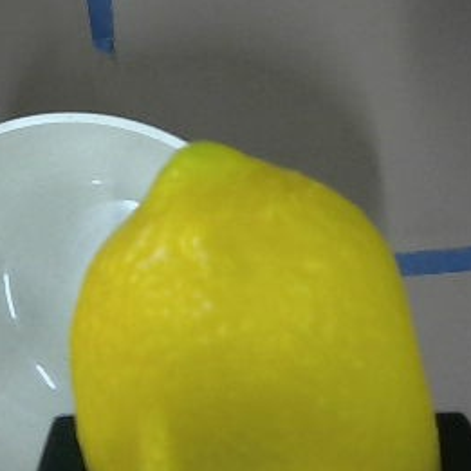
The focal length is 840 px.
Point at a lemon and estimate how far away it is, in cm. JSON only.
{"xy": [258, 432], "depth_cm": 12.5}
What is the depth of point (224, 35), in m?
0.326
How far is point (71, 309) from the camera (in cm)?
34.9
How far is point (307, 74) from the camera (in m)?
0.325
